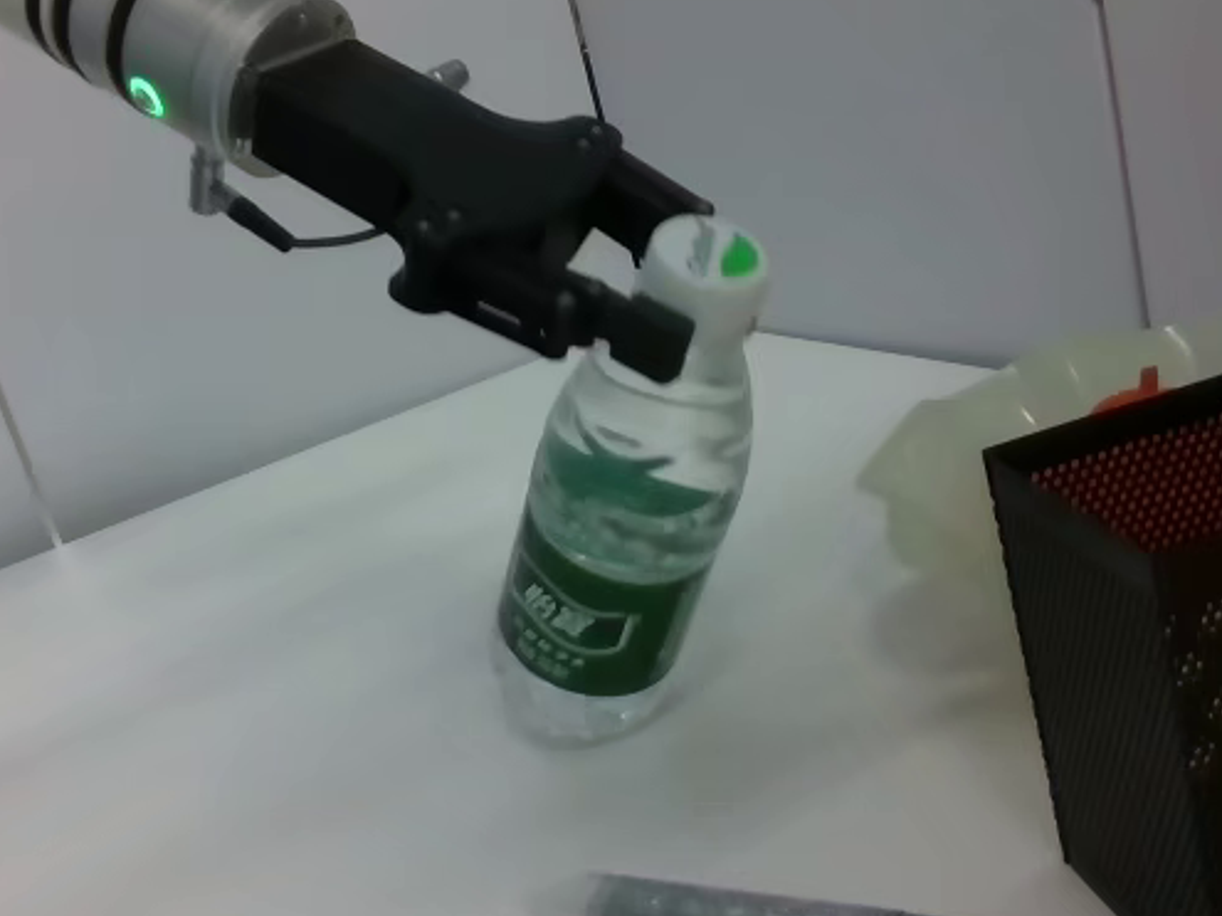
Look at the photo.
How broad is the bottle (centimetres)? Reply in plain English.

The width across the bottle works out to 6.1 cm.

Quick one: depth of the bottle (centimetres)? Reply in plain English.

Looking through the camera, the bottle is about 43.3 cm away.

